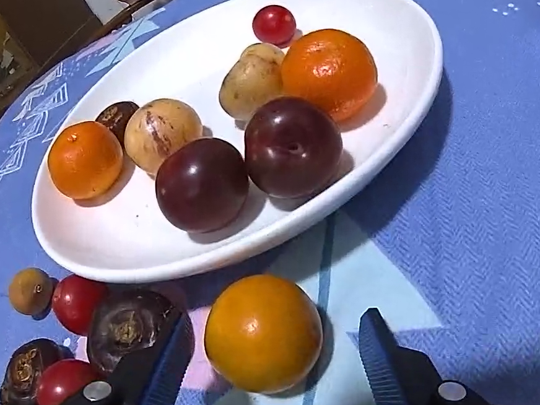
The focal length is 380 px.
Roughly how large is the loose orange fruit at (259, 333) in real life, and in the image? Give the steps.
Actual size ≈ 3.6 cm
Edges: (206, 319), (321, 349)
Apparent size = sqrt((321 - 206)^2 + (349 - 319)^2) = 119 px
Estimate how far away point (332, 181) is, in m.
0.158
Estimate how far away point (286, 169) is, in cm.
13.8
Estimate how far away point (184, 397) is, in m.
0.135
